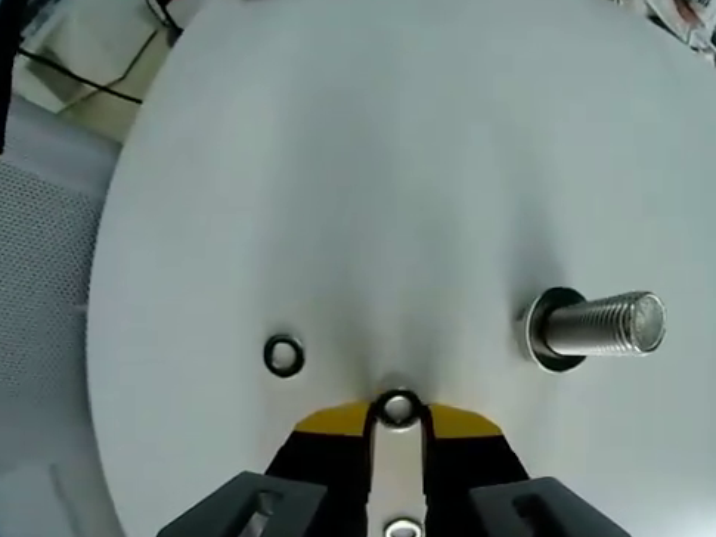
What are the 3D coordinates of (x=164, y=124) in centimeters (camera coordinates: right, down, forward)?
(-13.5, -9.8, 16.9)

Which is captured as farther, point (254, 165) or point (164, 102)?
point (164, 102)

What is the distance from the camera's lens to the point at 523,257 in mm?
130

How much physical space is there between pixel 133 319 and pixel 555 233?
229 mm

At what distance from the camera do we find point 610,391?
0.365 feet

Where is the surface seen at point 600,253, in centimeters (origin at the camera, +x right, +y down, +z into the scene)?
(12.4, -0.8, 12.7)

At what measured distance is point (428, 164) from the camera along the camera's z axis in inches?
5.67

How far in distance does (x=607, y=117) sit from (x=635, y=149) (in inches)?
1.17

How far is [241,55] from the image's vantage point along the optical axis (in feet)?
0.58

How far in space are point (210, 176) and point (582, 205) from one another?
202 mm

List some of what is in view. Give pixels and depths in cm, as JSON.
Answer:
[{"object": "washer", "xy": [399, 407], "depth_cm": 12.1}, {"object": "bolt", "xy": [592, 326], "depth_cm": 7.4}]

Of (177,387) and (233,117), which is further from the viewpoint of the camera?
(233,117)

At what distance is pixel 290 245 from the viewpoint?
141mm

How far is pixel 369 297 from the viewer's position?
0.13 meters

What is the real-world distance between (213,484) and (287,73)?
0.24 meters

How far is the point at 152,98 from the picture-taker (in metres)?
0.18

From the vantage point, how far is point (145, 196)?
158 mm

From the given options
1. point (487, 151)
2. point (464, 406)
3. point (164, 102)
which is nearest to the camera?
point (464, 406)
